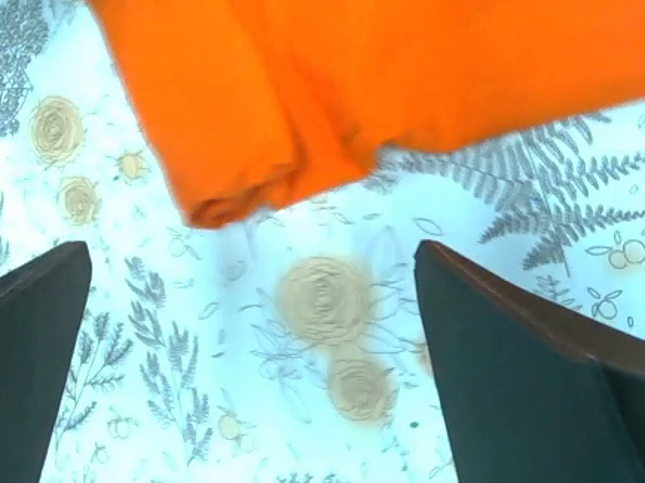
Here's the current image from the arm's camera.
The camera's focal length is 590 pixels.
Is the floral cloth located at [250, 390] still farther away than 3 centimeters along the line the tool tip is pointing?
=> no
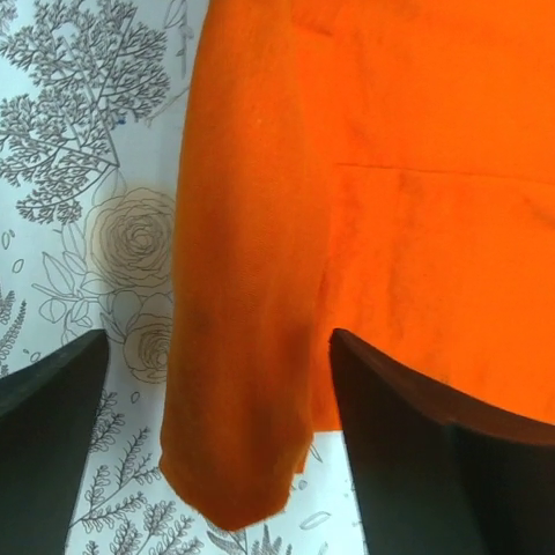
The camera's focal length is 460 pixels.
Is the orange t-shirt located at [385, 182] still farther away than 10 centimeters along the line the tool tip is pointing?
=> no
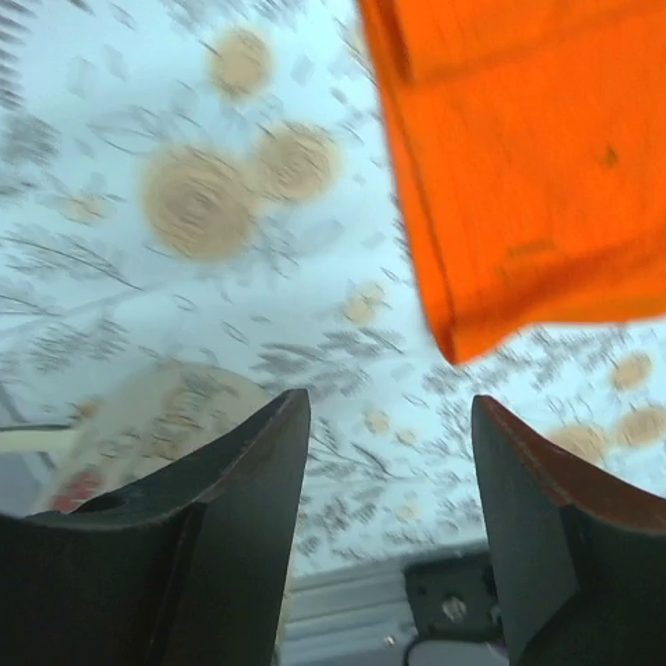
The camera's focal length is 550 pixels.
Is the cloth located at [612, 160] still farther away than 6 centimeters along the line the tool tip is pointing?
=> yes
